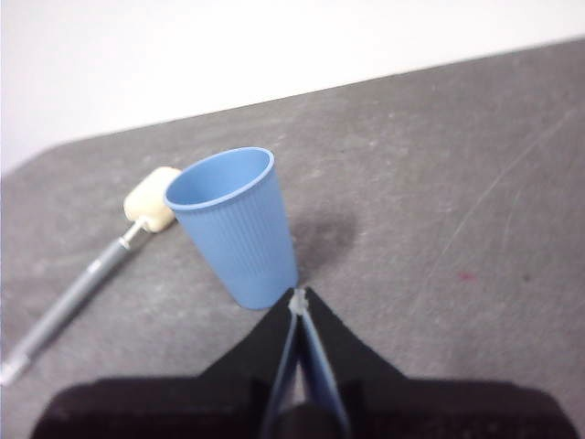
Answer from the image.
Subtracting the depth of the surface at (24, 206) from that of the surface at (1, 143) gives 32.5 cm.
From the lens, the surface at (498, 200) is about 34.6 cm away.
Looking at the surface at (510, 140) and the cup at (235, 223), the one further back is the surface at (510, 140).
